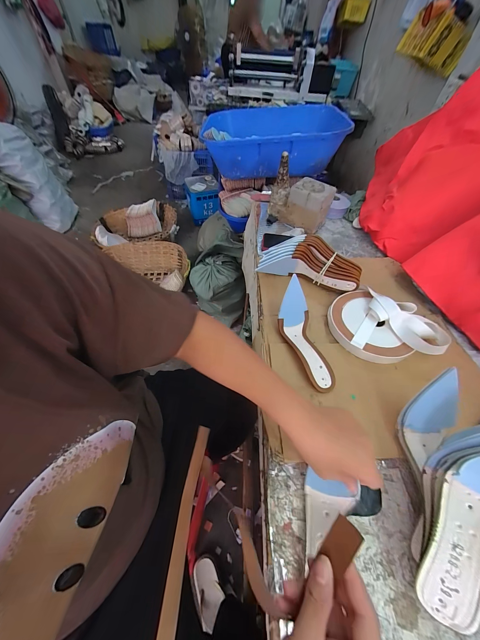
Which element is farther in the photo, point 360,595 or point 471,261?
point 471,261

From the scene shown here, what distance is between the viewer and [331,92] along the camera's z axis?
5.194ft

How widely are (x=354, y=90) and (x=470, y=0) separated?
0.873 m

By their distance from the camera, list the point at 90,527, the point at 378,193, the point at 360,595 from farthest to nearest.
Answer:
the point at 378,193 → the point at 90,527 → the point at 360,595

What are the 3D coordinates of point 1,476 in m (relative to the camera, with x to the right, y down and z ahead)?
(-0.179, 0.117, 0.170)

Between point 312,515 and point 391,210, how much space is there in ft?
2.529

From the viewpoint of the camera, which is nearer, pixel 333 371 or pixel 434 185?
pixel 333 371

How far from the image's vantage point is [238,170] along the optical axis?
981 mm

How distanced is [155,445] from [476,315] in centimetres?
71.8

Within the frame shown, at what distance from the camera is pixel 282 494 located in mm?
344

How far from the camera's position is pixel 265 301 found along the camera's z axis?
565 millimetres

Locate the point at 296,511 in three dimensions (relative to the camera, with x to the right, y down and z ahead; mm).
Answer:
(83, 281, 334)

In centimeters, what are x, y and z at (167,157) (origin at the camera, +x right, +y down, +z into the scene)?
(-68.4, -153.4, 214.5)

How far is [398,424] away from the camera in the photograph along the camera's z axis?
0.374m

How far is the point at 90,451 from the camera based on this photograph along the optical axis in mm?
219

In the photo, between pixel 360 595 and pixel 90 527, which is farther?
pixel 90 527

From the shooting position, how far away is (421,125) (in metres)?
0.700

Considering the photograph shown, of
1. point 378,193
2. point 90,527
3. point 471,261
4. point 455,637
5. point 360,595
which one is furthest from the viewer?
point 378,193

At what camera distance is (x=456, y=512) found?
0.274 metres

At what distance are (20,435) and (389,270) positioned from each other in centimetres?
79.1

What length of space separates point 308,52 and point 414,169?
1.355 meters

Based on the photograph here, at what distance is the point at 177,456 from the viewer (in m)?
0.536

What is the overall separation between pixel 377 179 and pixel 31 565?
3.760 ft
